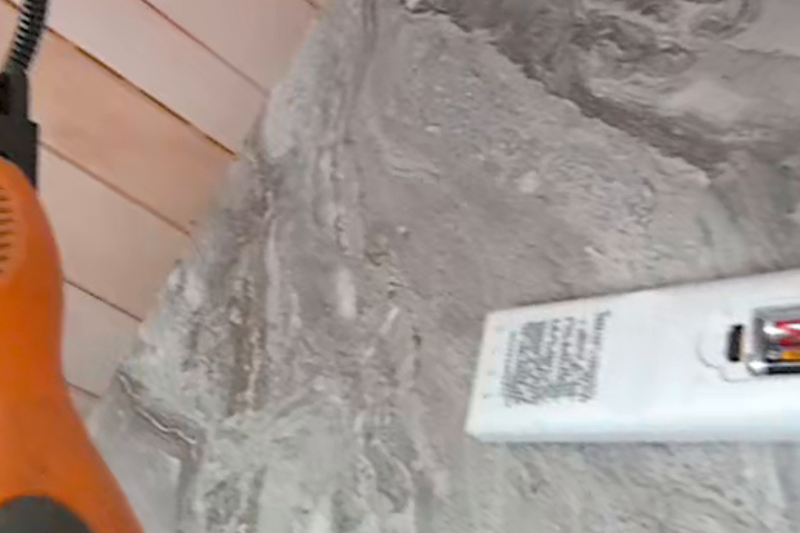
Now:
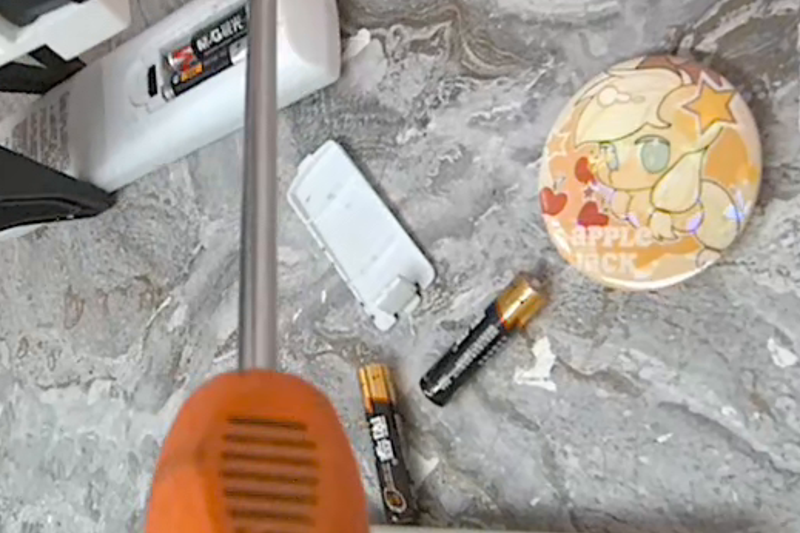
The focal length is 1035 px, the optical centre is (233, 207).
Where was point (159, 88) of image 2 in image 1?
[744, 357]
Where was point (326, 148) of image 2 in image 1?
out of view
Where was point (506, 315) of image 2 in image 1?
out of view
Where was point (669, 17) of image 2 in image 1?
out of view
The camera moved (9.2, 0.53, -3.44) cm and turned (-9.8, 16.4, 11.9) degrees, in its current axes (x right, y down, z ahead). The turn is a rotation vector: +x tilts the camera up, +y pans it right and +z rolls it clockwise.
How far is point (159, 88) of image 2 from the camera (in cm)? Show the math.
Same point in image 1: (744, 357)
Lens distortion: small, but non-square pixels can throw off triangulation
Depth by eye ≈ 37.6 cm
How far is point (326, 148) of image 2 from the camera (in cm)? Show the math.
Same point in image 1: out of view, so can't triangulate
Depth by eye ≈ 33.9 cm
